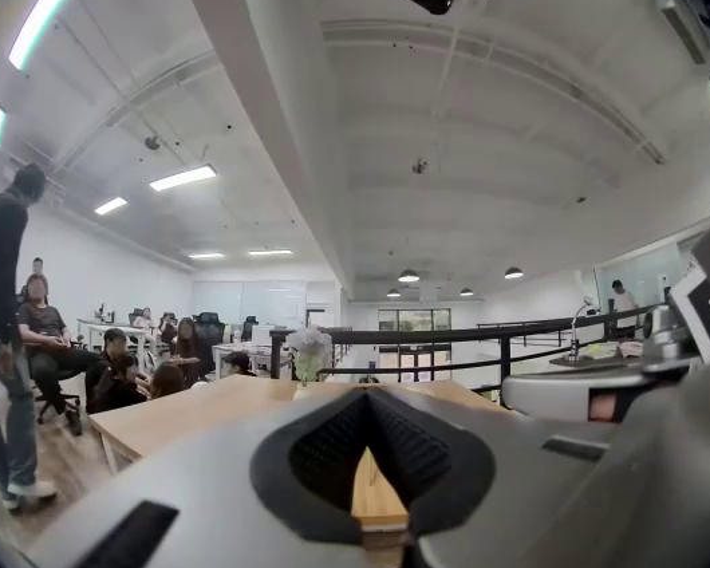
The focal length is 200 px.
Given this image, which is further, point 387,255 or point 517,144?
point 387,255

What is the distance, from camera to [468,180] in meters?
3.12

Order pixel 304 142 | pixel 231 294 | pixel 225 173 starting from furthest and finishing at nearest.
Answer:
pixel 231 294 → pixel 225 173 → pixel 304 142

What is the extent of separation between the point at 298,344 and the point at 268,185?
390.0 centimetres

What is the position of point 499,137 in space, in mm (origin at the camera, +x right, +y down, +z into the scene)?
(1998, -2069, 2129)

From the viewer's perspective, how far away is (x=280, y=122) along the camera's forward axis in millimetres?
952

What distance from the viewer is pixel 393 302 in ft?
21.49

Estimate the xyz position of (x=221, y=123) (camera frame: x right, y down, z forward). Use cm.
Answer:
(-178.8, -218.0, 204.6)

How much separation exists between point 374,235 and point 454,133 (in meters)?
3.23

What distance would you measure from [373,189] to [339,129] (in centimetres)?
145.2

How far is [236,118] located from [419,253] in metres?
5.73

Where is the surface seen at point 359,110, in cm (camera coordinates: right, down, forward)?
(5.5, -209.4, 202.8)

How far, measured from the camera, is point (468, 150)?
2.49 meters

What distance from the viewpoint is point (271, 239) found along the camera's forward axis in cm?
560.3

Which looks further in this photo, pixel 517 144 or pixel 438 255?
pixel 438 255

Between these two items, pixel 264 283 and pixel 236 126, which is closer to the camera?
pixel 236 126

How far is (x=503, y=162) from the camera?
2.57 meters

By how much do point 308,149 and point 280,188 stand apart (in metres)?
2.66

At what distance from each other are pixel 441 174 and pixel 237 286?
19.103ft

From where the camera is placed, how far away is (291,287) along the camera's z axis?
5537 millimetres

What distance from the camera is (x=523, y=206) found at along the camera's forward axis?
355.5 centimetres

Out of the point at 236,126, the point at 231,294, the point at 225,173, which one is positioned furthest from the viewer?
the point at 231,294

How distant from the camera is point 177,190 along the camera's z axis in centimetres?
322.6
